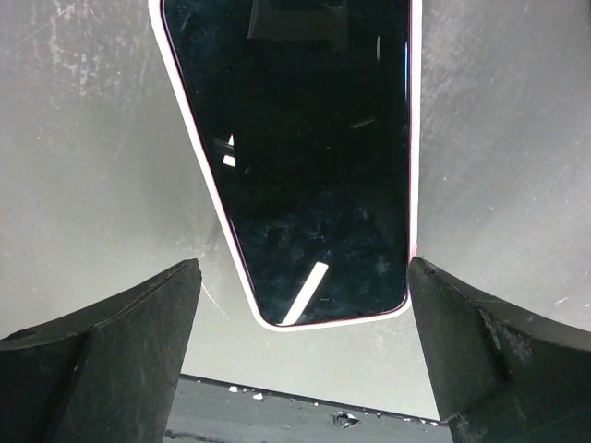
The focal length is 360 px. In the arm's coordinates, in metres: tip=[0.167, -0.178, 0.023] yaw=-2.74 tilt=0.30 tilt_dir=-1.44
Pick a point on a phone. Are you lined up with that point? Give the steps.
Phone: at (298, 88)
Where the gripper would land: (301, 257)
Gap right in the picture ≈ 0.000 m
Gap up in the picture ≈ 0.071 m
Picture right, in the arm's axes = (cos(yaw), sin(yaw)) = (cos(-2.74), sin(-2.74)) = (-0.920, -0.391)
Picture up, in the arm's axes = (-sin(yaw), cos(yaw)) = (0.391, -0.920)
Move = gap right × picture right + gap up × picture up = 0.000 × (-0.920, -0.391) + 0.071 × (0.391, -0.920) = (0.028, -0.065) m
Target = tip + move = (0.167, -0.178) + (0.028, -0.065) = (0.195, -0.243) m
Length of the move = √(0.028² + (-0.065)²) = 0.071 m
Lined up (within 0.02 m)? 0.071 ≥ 0.02, so no
